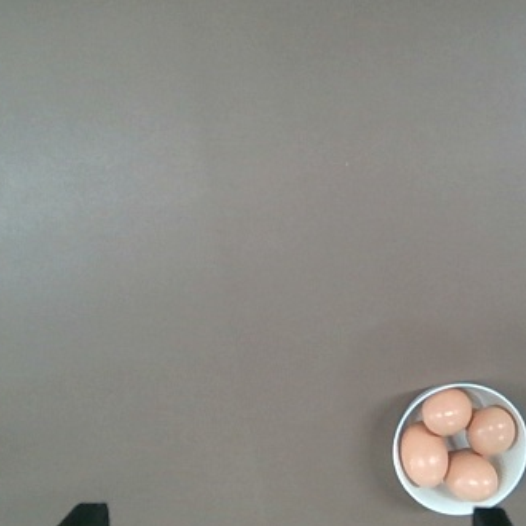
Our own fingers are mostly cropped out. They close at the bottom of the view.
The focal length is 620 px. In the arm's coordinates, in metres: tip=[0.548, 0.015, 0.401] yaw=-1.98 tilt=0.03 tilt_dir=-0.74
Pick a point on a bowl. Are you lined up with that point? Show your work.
Bowl: at (437, 499)
Spot straight below the gripper: (316, 323)
Offset right in the image ≈ 0.106 m
Offset up in the image ≈ -0.152 m
Image right, in the arm's axes = (cos(yaw), sin(yaw)) = (cos(-1.98), sin(-1.98)) = (-0.398, -0.917)
Image up, in the arm's axes = (-sin(yaw), cos(yaw)) = (0.917, -0.398)
Move = offset right × image right + offset up × image up = 0.106 × (-0.398, -0.917) + (-0.152) × (0.917, -0.398) = (-0.182, -0.037) m
Goal = tip + move = (0.548, 0.015) + (-0.182, -0.037) = (0.366, -0.022) m
Distance to move = √((-0.182)² + (-0.037)²) = 0.186 m
Lined up (within 0.02 m)? 0.186 ≥ 0.02, so no
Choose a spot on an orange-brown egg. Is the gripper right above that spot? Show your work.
Orange-brown egg: at (494, 427)
Spot straight below the gripper: (316, 323)
Offset right in the image ≈ 0.154 m
Offset up in the image ≈ -0.087 m
Image right, in the arm's axes = (cos(yaw), sin(yaw)) = (cos(-1.98), sin(-1.98)) = (-0.398, -0.917)
Image up, in the arm's axes = (-sin(yaw), cos(yaw)) = (0.917, -0.398)
Move = offset right × image right + offset up × image up = 0.154 × (-0.398, -0.917) + (-0.087) × (0.917, -0.398) = (-0.141, -0.107) m
Goal = tip + move = (0.548, 0.015) + (-0.141, -0.107) = (0.407, -0.092) m
Distance to move = √((-0.141)² + (-0.107)²) = 0.177 m
Lined up (within 0.02 m)? 0.177 ≥ 0.02, so no
